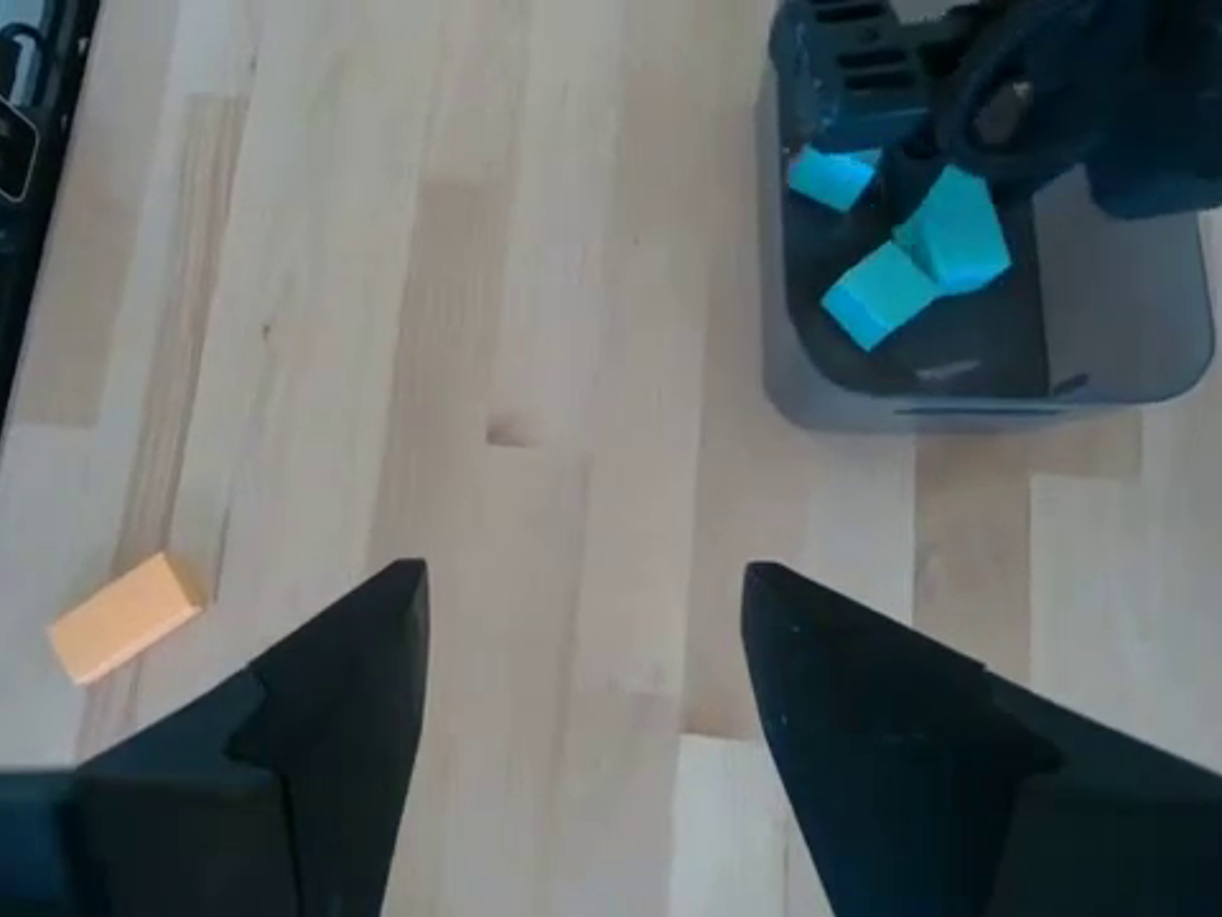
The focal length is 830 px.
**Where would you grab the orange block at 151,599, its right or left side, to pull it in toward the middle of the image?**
right

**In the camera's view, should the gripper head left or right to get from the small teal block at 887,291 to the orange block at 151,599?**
left

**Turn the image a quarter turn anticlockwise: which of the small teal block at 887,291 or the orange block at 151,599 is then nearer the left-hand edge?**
the small teal block

